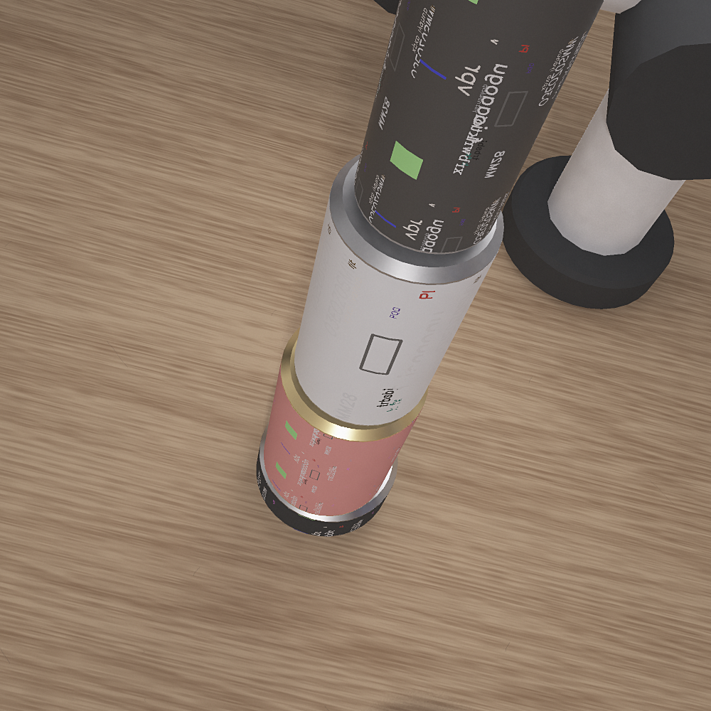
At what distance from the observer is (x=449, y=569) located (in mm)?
515

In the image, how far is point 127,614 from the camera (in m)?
0.468

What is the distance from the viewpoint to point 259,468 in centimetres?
50.3

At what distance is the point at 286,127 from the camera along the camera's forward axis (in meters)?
0.684

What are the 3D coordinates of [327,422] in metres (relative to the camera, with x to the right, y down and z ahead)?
(-0.013, 0.031, 0.389)

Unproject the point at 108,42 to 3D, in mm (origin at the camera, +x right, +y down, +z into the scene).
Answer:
(-207, -262, 698)

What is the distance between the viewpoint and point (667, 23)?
0.473 metres

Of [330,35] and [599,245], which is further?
[330,35]

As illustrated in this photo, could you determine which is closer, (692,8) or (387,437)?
(387,437)

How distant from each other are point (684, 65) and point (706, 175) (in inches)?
3.32

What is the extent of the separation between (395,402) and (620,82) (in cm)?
25.3

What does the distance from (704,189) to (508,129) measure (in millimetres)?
566

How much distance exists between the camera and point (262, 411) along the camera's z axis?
1.797 feet

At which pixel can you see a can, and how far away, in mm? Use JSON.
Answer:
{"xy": [380, 313], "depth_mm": 309}

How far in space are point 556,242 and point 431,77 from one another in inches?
16.30

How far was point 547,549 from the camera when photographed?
0.533m

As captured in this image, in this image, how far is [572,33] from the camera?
216 mm

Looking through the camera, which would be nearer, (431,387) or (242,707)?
(242,707)
